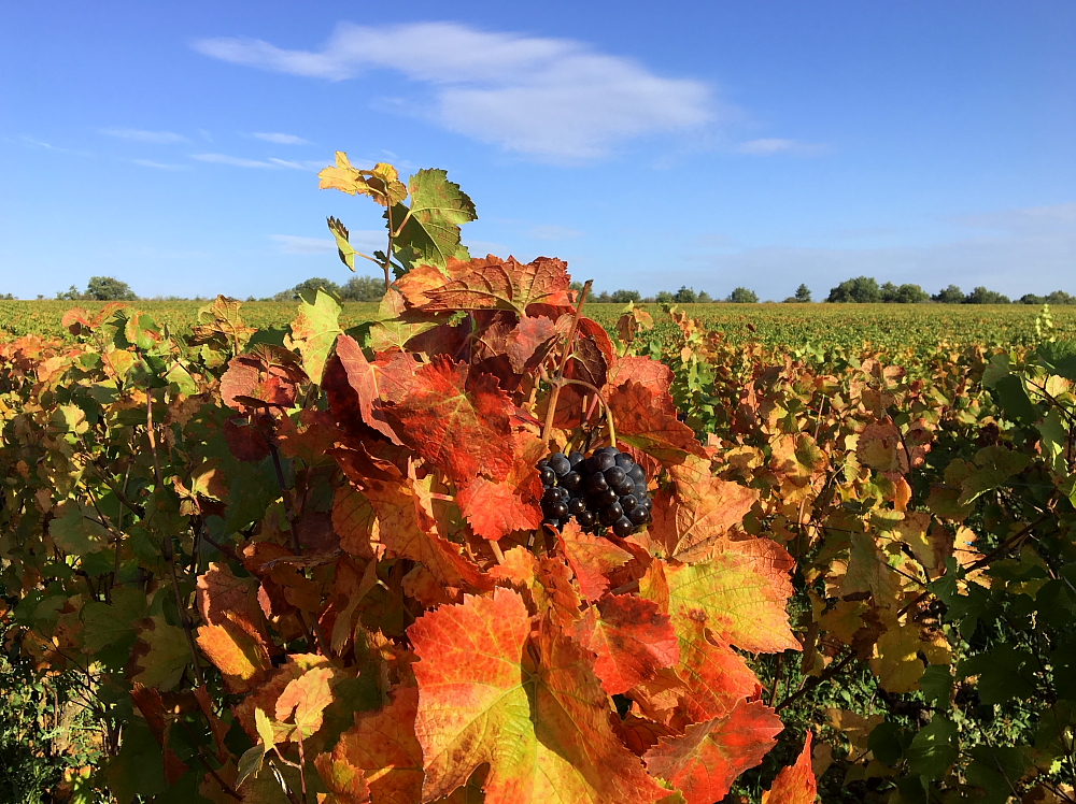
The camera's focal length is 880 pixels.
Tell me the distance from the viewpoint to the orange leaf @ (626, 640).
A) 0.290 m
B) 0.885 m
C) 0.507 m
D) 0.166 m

C)

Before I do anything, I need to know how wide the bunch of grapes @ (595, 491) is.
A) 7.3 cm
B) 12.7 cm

A)

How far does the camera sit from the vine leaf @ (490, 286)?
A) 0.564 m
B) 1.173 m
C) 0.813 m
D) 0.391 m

A)

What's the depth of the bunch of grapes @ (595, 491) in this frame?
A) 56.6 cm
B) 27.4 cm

A)

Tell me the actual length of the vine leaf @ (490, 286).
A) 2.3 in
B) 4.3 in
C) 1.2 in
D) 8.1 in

B)

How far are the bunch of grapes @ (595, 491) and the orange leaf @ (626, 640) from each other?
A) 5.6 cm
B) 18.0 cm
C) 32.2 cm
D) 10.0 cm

D)

